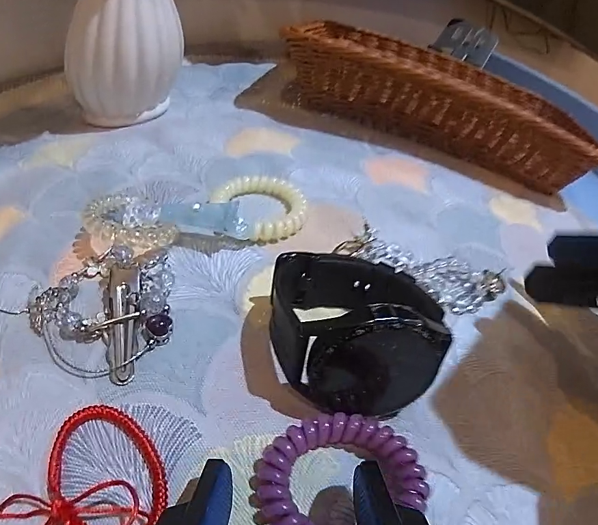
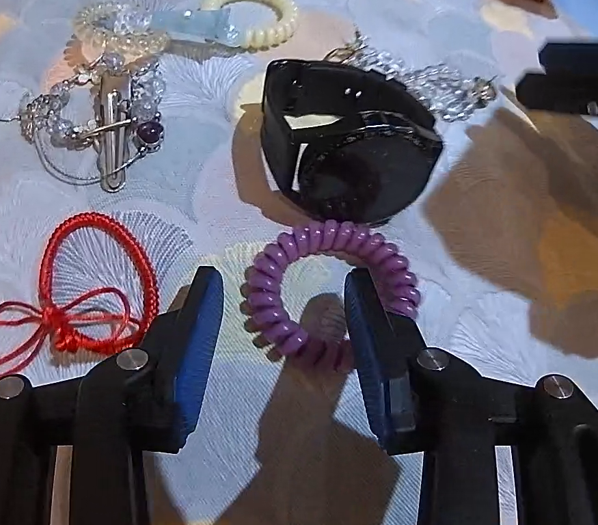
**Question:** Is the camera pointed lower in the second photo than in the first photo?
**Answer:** Yes

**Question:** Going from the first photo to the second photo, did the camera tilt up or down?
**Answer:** Down

